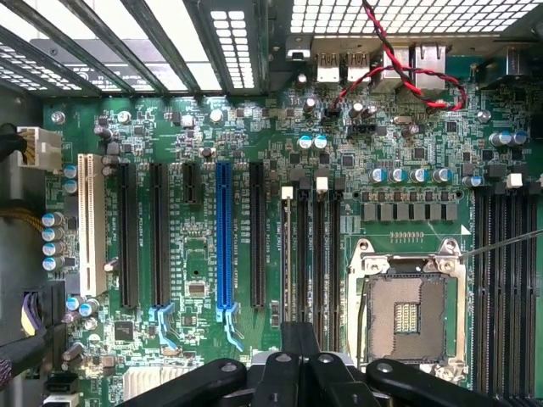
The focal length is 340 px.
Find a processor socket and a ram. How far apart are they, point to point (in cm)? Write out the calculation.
Processor socket: pixel (407, 316), depth ~ 21.5 cm
Ram: pixel (286, 255), depth ~ 21.2 cm
Gap across the image ~ 8.8 cm
Depth gap = 21.5 - 21.2 = 0.3 cm
Distance = sqrt(gap across the image**2 + depth gap**2) = sqrt(8.8**2 + 0.3**2) = 8.8 cm
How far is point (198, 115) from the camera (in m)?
0.21
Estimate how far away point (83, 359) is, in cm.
21.4
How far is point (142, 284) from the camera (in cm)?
21.3
